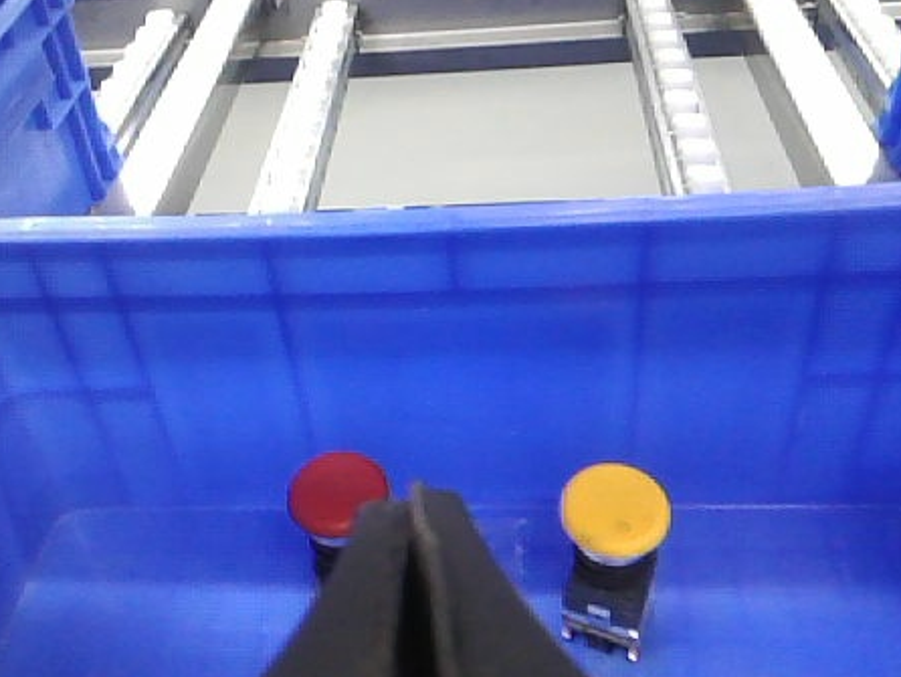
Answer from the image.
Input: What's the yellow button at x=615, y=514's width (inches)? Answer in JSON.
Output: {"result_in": 1.5}
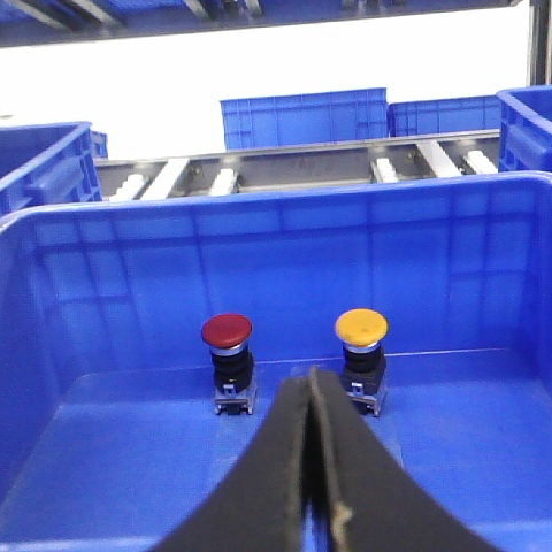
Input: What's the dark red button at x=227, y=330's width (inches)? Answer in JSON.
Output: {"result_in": 1.5}
